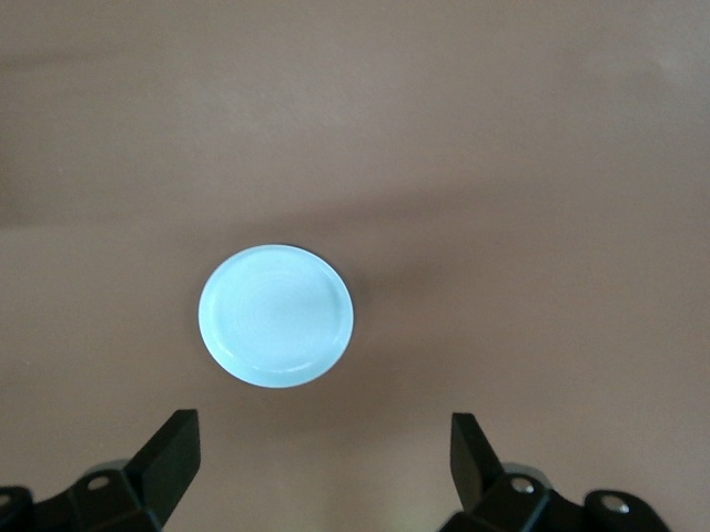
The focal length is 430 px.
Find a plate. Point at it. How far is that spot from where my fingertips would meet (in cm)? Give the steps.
Where the fingertips would meet: pixel (329, 423), depth ≈ 16.4 cm
Plate: pixel (274, 315), depth ≈ 53.4 cm
Ahead = object depth − fingertip depth = 53.4 − 16.4 = 37.0 cm
Right of the fingertips ≈ -9.3 cm
Down from the fingertips ≈ -0.1 cm
Total distance = √(ahead² + right² + down²) = √(37.0² + (-9.3)² + (-0.1)²) = 38.2 cm
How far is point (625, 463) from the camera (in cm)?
64.3
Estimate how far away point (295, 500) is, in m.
0.606
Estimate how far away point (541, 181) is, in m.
0.526
